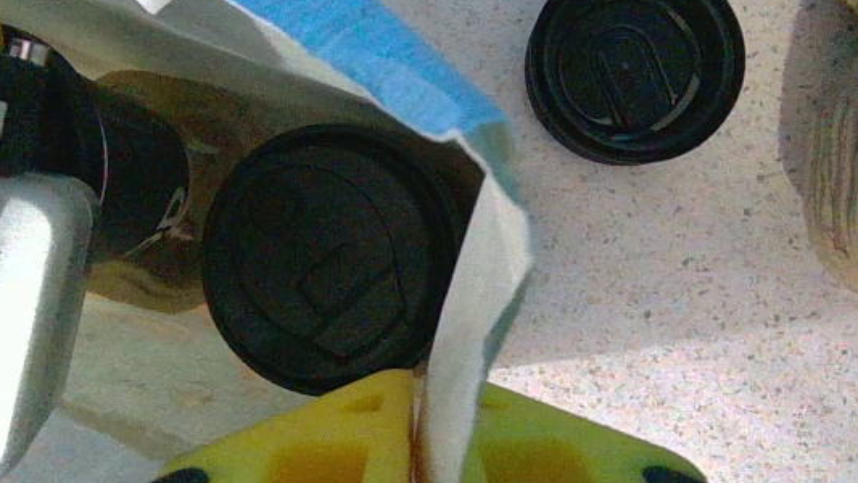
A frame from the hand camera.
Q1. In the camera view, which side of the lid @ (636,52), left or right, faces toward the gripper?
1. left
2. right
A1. 1. left

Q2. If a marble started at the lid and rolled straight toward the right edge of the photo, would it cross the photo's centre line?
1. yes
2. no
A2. 2. no

